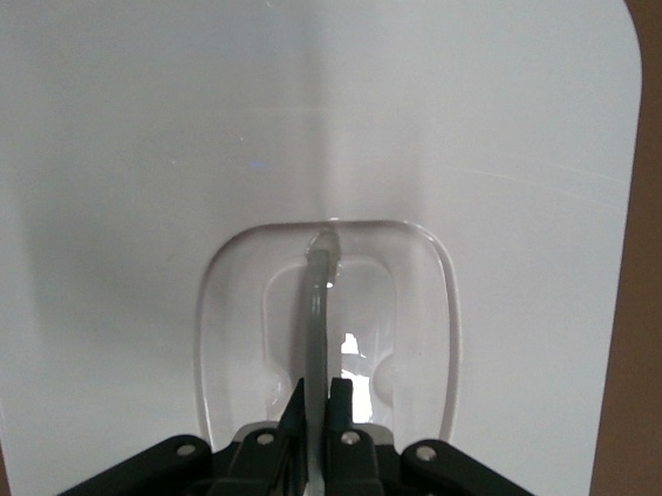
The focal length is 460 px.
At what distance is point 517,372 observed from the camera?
23.4 centimetres

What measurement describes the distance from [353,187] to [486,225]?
68 millimetres

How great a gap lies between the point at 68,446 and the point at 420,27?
24.2 cm

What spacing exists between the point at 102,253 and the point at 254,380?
87 mm

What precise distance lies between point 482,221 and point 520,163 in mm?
32

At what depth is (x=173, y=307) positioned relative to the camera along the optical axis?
20.8cm

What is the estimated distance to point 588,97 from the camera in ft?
0.662

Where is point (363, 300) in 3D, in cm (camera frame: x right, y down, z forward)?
(1.5, 2.4, 21.2)

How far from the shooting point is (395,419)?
22.4 centimetres

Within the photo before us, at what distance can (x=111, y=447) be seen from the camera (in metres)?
0.213

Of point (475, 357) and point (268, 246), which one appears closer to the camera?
point (268, 246)

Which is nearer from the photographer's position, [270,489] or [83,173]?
[270,489]

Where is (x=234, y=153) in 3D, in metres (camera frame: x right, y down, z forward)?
(-0.041, -0.040, 0.195)

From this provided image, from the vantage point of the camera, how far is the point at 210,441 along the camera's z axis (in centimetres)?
21.7

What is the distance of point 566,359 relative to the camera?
23.6 centimetres

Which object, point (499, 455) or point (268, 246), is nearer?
point (268, 246)

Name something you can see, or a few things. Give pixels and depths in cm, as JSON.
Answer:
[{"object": "thin handle rib", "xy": [318, 302], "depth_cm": 17.7}]

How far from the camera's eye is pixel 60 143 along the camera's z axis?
7.40 inches
